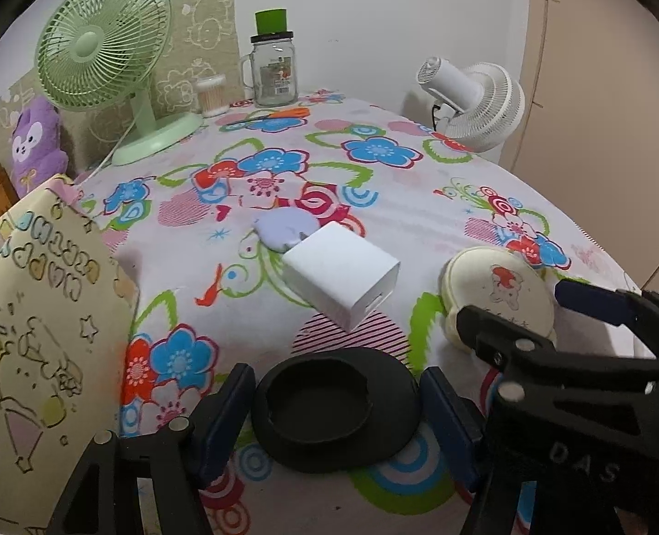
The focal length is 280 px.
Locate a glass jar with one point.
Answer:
(275,70)

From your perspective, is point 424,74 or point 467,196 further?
point 424,74

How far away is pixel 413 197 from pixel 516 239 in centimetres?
8.8

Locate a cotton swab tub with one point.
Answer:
(213, 96)

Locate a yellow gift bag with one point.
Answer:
[29, 323]

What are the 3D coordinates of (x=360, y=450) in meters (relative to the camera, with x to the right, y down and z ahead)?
(0.011, 0.068, 0.089)

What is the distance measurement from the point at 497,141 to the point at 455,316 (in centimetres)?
63.8

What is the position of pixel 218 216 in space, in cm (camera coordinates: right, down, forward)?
(-8.6, -4.1, 20.4)

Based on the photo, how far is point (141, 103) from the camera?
0.32 metres

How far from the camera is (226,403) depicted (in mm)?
82

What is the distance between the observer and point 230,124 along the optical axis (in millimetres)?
378

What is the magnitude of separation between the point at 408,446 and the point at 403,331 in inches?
2.23

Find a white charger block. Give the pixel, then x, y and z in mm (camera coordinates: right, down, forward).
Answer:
[342,275], at (6, 4, 129)

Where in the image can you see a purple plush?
(38, 144)

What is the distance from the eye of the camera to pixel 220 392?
0.286 ft

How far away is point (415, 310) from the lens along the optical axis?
0.14 metres

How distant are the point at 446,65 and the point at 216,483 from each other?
0.77 m

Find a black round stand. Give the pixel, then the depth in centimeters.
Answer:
(335, 408), 10.2 centimeters

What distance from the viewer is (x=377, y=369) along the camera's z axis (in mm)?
113

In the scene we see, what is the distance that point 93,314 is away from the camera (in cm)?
9.9

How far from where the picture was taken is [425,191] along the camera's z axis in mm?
221

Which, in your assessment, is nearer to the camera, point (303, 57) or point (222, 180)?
point (222, 180)

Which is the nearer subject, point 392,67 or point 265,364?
point 265,364
